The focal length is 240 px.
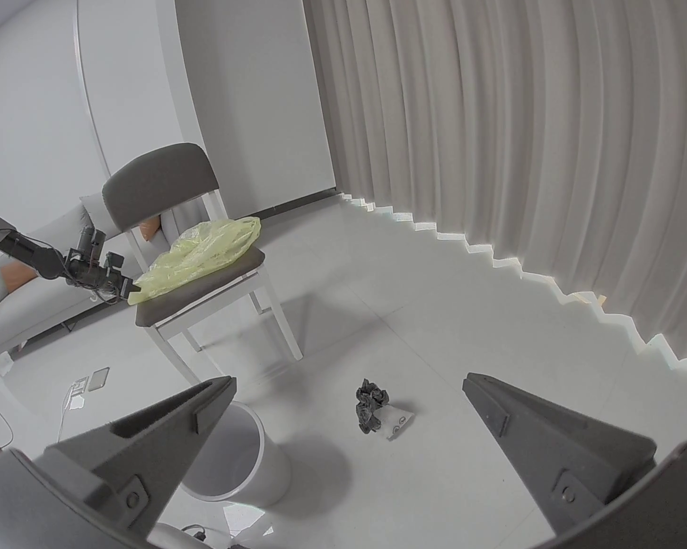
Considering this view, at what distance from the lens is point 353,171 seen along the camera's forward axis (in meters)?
2.054

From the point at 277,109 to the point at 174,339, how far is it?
197.6 centimetres

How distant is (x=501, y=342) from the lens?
760 millimetres

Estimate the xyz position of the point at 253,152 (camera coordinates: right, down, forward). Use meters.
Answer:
(-0.807, -1.073, 1.964)

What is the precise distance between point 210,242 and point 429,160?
1.273m

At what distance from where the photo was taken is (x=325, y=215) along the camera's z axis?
208.5cm

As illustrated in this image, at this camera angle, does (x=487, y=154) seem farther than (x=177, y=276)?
Yes

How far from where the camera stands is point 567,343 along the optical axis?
2.190 ft

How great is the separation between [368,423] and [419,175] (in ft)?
4.434

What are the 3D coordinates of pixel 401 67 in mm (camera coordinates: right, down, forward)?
(320, -1140, 1066)

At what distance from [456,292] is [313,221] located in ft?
4.459

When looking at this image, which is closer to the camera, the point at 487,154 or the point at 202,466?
the point at 202,466

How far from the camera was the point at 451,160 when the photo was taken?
1154 mm

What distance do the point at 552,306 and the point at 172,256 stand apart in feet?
4.628

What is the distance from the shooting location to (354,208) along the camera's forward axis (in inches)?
83.69

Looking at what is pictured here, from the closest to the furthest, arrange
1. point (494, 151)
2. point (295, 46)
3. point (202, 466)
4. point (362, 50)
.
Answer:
point (202, 466) < point (494, 151) < point (362, 50) < point (295, 46)

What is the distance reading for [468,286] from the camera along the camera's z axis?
103.4 centimetres

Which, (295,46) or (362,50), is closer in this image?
(362,50)

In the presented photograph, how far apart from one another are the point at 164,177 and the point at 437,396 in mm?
1120

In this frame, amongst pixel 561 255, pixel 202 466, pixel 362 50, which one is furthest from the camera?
pixel 362 50

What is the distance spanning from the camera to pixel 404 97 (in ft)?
3.838

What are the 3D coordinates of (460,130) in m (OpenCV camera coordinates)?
(0.592, -0.722, 1.044)

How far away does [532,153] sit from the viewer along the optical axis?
2.537 feet
